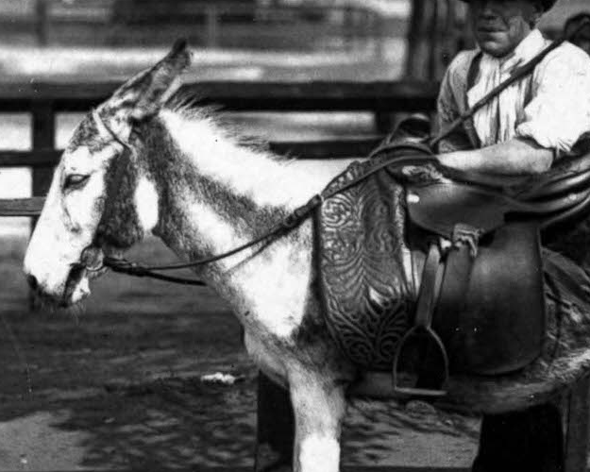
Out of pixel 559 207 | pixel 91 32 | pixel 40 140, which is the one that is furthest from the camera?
pixel 91 32

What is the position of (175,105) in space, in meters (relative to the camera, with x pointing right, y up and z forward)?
(-0.38, 0.41, 5.92)

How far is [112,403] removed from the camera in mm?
8930

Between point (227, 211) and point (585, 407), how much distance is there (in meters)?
1.74

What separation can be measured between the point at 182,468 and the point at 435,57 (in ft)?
52.1

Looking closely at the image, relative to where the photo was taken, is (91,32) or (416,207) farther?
(91,32)

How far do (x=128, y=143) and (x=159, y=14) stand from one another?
93.8ft

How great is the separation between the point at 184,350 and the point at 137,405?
4.74 feet

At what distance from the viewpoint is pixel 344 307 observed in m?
5.79

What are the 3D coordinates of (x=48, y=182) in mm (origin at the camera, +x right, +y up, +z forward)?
(-1443, 313, 10981)

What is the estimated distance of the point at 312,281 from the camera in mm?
5864

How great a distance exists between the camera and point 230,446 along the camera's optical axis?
8.25 meters

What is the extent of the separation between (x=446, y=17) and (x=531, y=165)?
1695 cm

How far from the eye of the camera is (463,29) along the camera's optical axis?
2455 centimetres

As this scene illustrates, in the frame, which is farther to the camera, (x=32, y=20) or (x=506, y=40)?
(x=32, y=20)

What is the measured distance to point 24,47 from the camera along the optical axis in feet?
116

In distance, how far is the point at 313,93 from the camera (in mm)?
12195

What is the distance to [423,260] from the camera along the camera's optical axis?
19.1 feet

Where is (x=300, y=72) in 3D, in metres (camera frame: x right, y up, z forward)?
(0.09, 2.63, 30.01)

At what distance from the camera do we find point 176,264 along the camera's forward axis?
5.84m

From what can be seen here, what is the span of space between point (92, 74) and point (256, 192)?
2407 cm

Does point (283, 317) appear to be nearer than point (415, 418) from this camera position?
Yes

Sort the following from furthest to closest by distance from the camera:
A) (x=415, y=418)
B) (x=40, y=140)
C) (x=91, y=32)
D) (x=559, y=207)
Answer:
(x=91, y=32) → (x=40, y=140) → (x=415, y=418) → (x=559, y=207)
